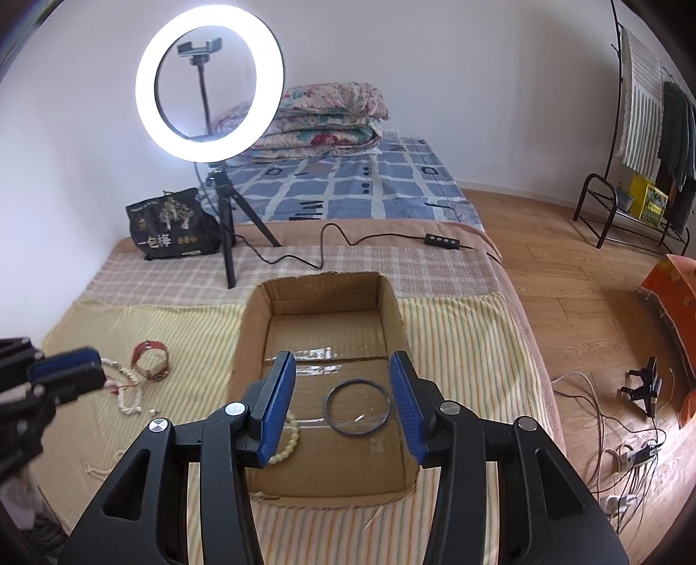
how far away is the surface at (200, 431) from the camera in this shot The camera is 6.7 cm from the surface at (200, 431).
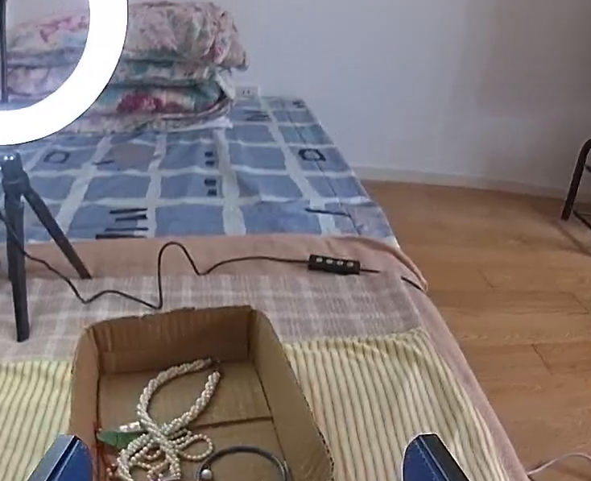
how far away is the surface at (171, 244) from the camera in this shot The camera is 67.8 cm from the surface at (171, 244).
